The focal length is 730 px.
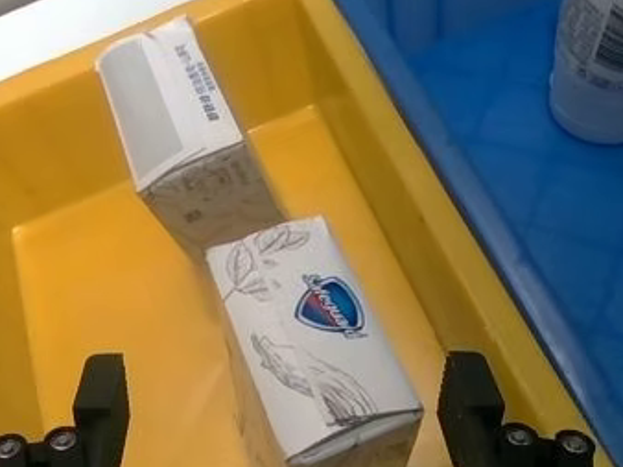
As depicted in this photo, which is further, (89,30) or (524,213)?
(89,30)

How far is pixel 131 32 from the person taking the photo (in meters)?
0.288

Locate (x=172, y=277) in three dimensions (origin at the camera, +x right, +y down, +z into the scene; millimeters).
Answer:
(-61, 19, 311)

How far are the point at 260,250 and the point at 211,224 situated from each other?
0.047 meters

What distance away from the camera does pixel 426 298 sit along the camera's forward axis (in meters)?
0.272

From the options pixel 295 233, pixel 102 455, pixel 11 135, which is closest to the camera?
pixel 102 455

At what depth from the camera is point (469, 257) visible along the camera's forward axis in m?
0.218

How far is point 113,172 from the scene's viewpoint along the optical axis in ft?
1.088

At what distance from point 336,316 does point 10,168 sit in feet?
0.664

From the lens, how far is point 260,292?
17.7 centimetres

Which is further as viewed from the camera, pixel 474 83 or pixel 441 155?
pixel 474 83

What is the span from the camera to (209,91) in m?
0.217

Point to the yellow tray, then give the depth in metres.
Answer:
[65, 272], 0.321 metres

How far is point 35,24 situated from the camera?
1.365 feet

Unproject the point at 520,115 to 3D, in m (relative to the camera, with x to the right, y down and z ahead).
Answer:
(0.091, -0.051, 0.329)

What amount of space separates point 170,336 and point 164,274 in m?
0.031

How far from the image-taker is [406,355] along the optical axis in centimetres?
27.8

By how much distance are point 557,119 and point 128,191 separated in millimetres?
193
